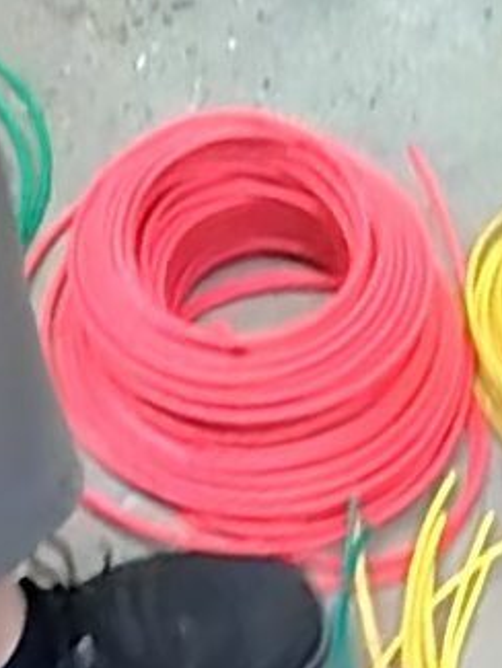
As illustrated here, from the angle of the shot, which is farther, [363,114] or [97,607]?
[363,114]

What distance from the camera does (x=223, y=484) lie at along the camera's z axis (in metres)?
0.765

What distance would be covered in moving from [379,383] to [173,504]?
146mm

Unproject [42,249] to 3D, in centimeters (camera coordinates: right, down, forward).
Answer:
(-14.8, -6.0, 87.1)

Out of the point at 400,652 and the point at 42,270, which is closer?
the point at 400,652

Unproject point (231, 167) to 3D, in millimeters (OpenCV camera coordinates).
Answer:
(-13, -111, 816)

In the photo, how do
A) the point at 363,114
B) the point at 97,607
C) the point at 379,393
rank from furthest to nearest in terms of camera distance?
the point at 363,114 > the point at 379,393 > the point at 97,607

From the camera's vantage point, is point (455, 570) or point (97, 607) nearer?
point (97, 607)

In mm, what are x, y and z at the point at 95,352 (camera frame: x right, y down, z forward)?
(-100, 11, 796)

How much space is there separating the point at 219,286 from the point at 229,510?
0.575ft

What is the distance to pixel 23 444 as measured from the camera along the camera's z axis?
1.730 feet

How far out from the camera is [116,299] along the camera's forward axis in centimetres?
73.5

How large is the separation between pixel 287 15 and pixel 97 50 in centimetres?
16.5

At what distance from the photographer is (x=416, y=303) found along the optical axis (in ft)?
2.525

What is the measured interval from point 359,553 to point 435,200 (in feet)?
0.914

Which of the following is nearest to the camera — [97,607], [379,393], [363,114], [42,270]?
[97,607]

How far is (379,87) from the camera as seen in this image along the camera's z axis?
1000 mm

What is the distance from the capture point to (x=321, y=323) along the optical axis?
0.730m

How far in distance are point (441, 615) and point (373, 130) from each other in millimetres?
386

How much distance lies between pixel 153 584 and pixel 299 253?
0.274 meters

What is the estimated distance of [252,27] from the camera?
100.7cm

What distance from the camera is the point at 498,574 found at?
0.782m

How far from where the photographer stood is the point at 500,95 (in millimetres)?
1030
